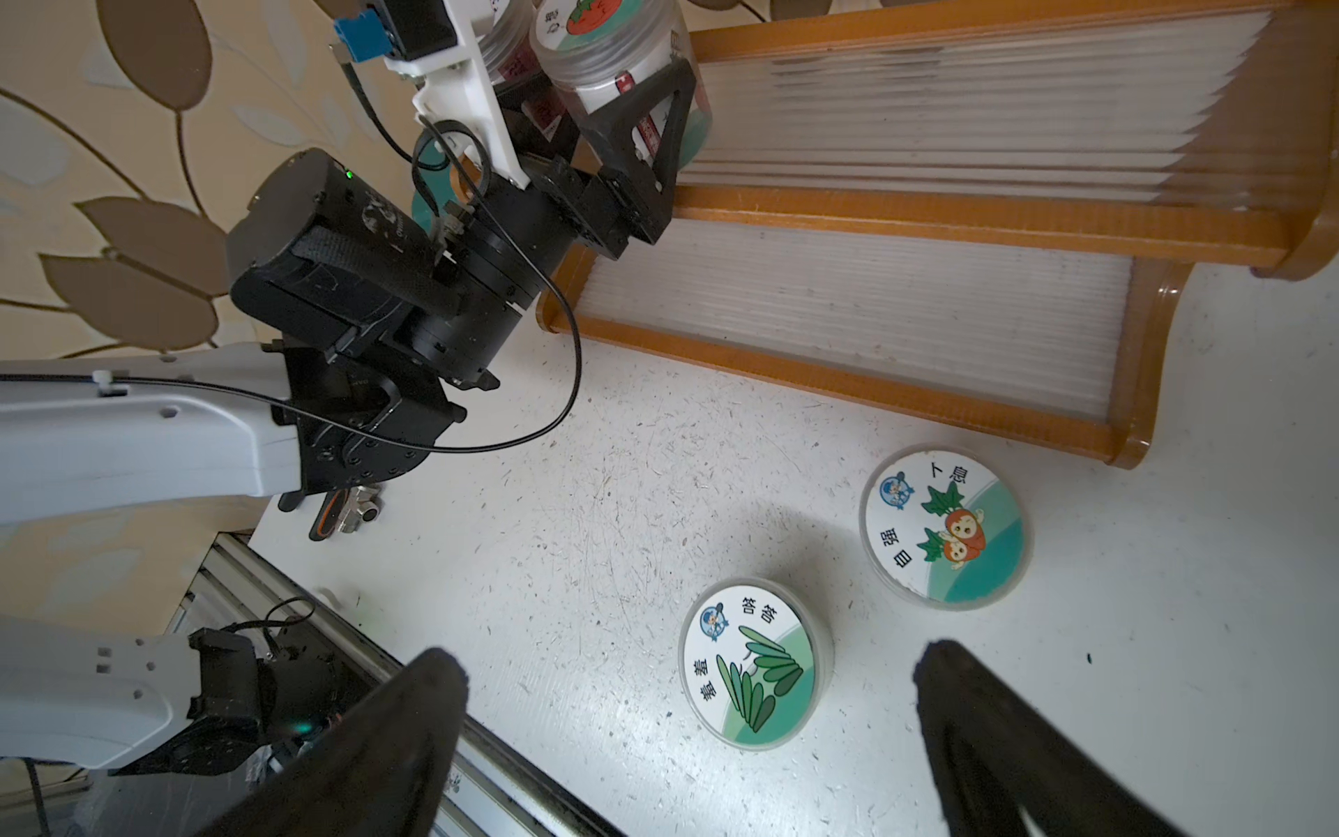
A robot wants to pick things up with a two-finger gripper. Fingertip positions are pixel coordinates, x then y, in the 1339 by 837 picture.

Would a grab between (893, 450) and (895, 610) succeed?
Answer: Yes

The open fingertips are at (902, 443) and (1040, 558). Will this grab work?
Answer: Yes

